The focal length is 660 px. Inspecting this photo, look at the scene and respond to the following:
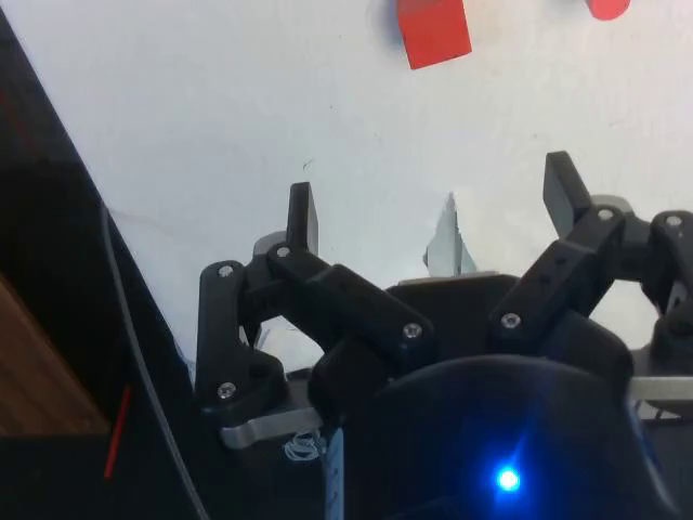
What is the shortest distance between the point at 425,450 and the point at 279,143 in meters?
0.572

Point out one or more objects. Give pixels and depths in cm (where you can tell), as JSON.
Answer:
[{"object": "cylinder", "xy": [606, 8]}, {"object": "red cube", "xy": [433, 29], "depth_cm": 50.8}]

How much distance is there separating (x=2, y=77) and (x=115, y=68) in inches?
33.85

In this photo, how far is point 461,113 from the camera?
62.2cm

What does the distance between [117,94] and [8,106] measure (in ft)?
2.866

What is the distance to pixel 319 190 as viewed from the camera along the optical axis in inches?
27.49

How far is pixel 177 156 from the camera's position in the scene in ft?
2.196

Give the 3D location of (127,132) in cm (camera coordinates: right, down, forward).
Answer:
(-21.7, -13.6, 64.9)

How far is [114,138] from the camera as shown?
65.5 centimetres

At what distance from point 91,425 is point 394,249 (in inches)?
35.34

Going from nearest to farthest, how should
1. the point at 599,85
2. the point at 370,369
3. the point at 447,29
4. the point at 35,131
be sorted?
the point at 370,369 < the point at 447,29 < the point at 599,85 < the point at 35,131

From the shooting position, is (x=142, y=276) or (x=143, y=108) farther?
(x=142, y=276)

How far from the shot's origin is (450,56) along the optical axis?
526mm

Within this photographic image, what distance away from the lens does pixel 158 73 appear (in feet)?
1.963

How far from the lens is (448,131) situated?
63.8 centimetres

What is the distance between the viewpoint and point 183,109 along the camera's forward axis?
0.628 metres

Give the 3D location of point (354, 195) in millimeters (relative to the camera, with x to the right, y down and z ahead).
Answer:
(6, -82, 704)

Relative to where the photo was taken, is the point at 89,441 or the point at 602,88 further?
the point at 89,441
